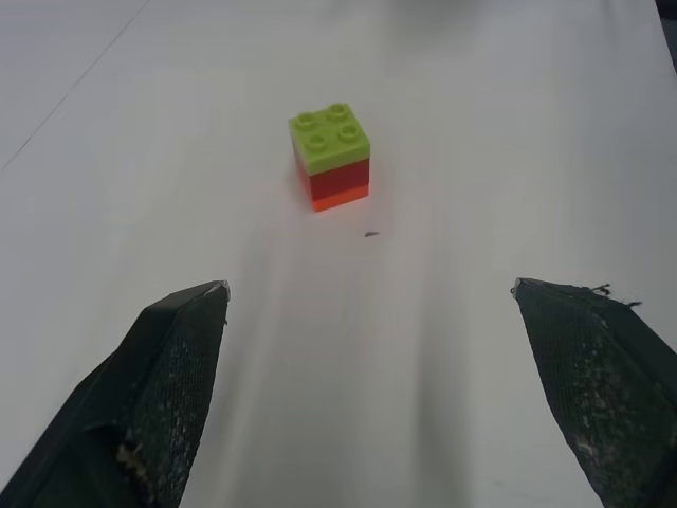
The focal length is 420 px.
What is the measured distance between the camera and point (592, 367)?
73 mm

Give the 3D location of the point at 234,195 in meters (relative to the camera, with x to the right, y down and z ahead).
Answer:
(-0.056, -0.033, 0.223)

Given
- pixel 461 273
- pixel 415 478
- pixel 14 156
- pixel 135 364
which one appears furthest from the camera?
pixel 14 156

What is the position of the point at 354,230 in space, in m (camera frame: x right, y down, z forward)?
(0.008, -0.013, 0.206)

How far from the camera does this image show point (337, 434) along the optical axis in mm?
155

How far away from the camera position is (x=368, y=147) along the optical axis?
18.9cm

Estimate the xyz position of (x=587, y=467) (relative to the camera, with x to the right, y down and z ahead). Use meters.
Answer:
(0.046, 0.039, 0.076)

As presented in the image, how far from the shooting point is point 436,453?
0.489ft

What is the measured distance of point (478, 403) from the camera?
15.7 centimetres

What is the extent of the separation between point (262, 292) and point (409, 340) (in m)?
0.07

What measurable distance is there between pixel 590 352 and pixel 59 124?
31.9 cm

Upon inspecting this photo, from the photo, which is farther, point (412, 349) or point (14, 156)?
point (14, 156)

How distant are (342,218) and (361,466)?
0.11m

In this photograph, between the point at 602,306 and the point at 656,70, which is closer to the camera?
the point at 602,306

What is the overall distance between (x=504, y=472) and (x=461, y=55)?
0.823ft

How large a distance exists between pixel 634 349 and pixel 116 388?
79 millimetres

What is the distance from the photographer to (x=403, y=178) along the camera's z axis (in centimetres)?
22.2

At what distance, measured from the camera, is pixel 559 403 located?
8.4cm

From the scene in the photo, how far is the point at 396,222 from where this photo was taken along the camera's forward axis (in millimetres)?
207

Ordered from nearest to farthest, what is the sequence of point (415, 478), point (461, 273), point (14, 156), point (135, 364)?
point (135, 364), point (415, 478), point (461, 273), point (14, 156)

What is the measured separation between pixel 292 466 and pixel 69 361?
0.11 metres

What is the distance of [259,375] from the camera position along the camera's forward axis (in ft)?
0.56

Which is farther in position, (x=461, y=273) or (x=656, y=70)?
(x=656, y=70)
